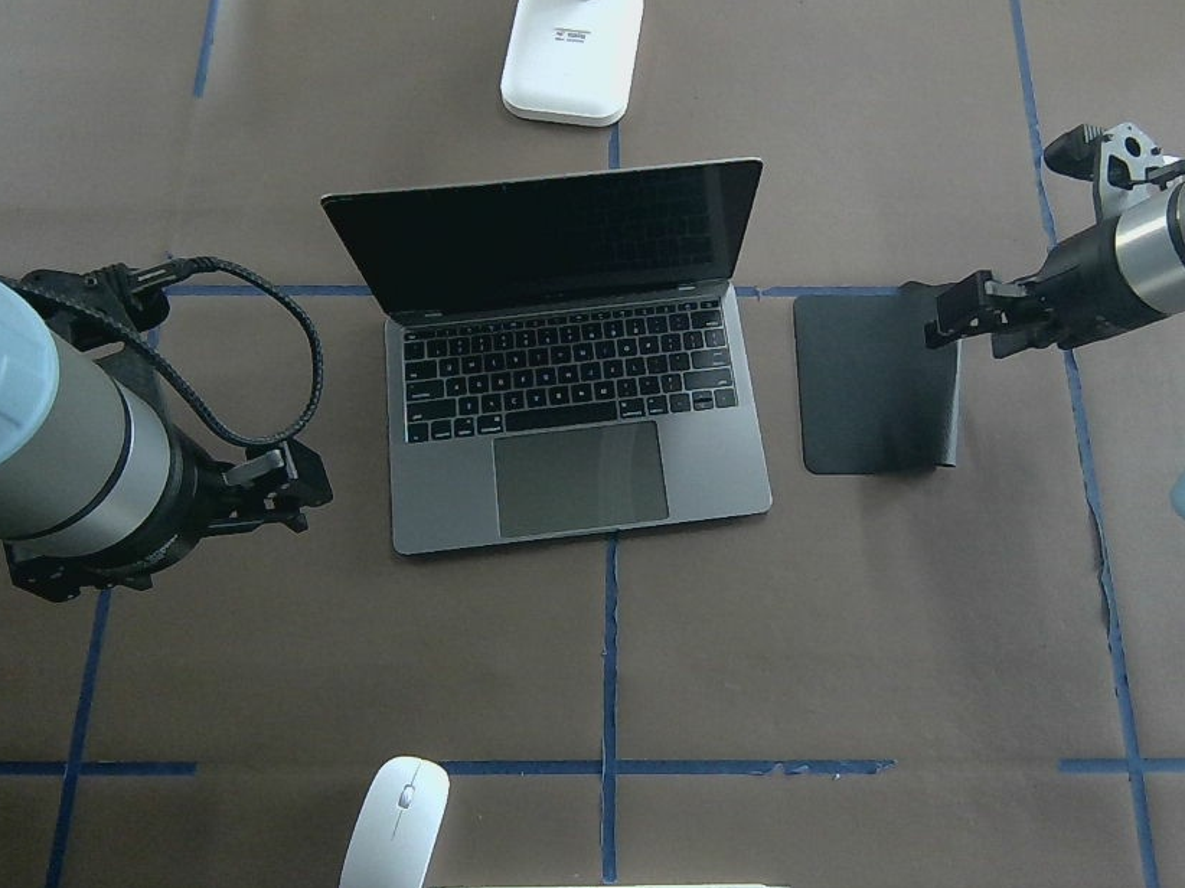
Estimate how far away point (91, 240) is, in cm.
91.0
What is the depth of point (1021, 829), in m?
0.742
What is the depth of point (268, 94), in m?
0.969
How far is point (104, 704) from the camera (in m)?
0.765
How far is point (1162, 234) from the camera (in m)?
0.599
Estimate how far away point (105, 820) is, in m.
0.739
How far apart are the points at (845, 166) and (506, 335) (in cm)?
35.6
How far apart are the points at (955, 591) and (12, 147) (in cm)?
93.4
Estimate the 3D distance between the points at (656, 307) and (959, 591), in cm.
34.6
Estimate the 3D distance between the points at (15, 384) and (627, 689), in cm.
54.9
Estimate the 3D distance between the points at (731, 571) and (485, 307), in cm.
31.3
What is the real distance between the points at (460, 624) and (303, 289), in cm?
33.7
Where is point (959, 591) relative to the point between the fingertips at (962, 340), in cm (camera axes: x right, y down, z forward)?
-0.3, 20.1, -0.2
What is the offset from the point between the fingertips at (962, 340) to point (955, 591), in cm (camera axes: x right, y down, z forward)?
-0.6, 20.1, -0.2
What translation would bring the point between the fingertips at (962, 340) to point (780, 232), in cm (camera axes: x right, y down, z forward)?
-12.9, -10.7, 11.8
